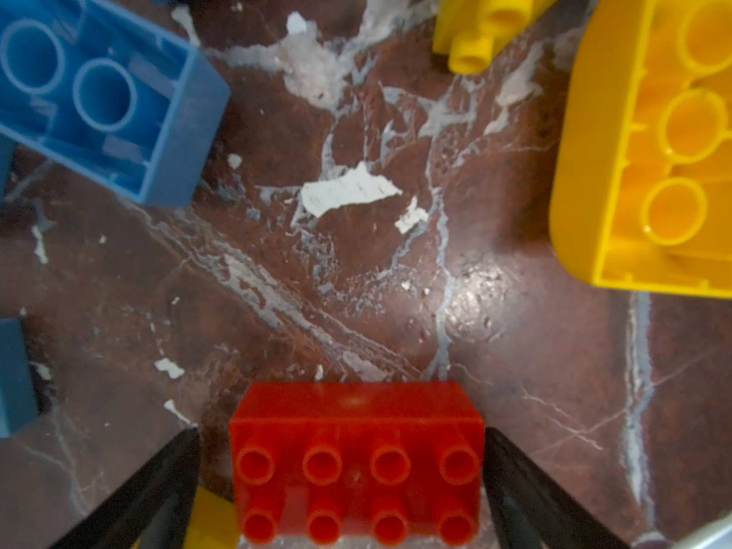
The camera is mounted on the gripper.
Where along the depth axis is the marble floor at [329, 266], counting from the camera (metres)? 0.089 metres
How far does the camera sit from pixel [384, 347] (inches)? 3.7 inches
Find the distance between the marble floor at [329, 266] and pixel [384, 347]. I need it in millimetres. 28 millimetres
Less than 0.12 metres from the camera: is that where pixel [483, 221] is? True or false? True
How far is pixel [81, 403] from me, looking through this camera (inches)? 3.6 inches
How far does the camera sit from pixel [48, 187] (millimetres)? 80 millimetres
